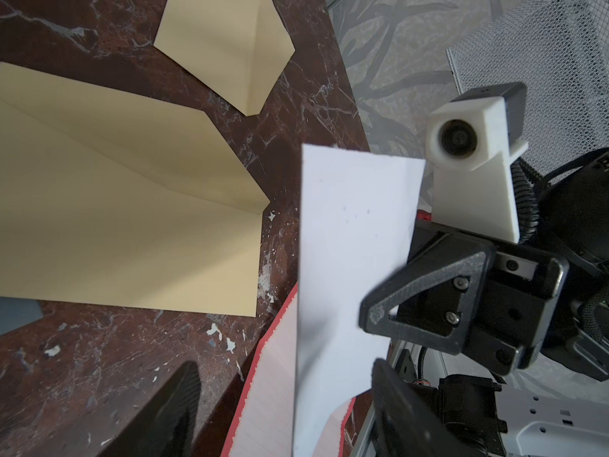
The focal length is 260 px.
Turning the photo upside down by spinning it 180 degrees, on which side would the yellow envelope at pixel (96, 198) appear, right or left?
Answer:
Right
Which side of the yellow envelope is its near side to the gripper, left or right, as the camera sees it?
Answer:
Right
